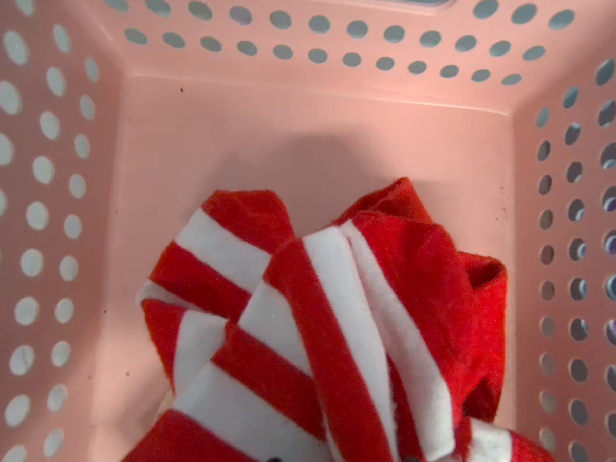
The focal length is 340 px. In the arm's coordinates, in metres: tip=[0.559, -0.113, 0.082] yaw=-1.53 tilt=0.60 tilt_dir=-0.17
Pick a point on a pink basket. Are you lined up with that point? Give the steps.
Pink basket: pixel (61, 117)
Going straight down, the gripper lands at: (347, 461)
Gap right in the picture ~ -0.098 m
Gap up in the picture ~ 0.103 m
Picture right, in the arm's axes = (cos(yaw), sin(yaw)) = (cos(-1.53), sin(-1.53)) = (0.041, -0.999)
Picture up, in the arm's axes = (-sin(yaw), cos(yaw)) = (0.999, 0.041)
Move = gap right * picture right + gap up * picture up = -0.098 * (0.041, -0.999) + 0.103 * (0.999, 0.041) = (0.099, 0.102) m
New position = tip + move = (0.559, -0.113) + (0.099, 0.102) = (0.658, -0.011) m
Distance to move = sqrt(0.099**2 + 0.102**2) = 0.142 m
Lined up (within 0.02 m)? 0.142 >= 0.02, so no
